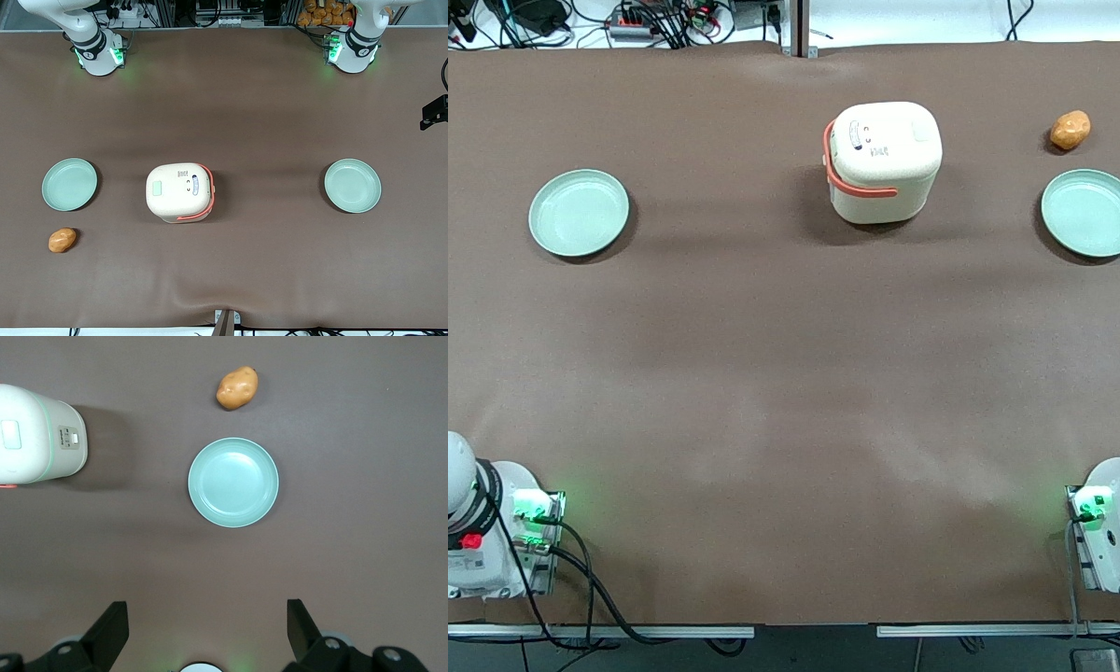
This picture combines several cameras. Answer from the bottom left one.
### In order to align with the cooker @ (38, 434), should the arm translate left or right?
left

### Along the tool's pointing axis, how far past the tip is the cooker @ (38, 434)? Give it in centimeters. A rough figure will do. Number only.
30

### Which way in the onboard image, up or down, gets the tool pointing at the cooker @ (38, 434)?
up

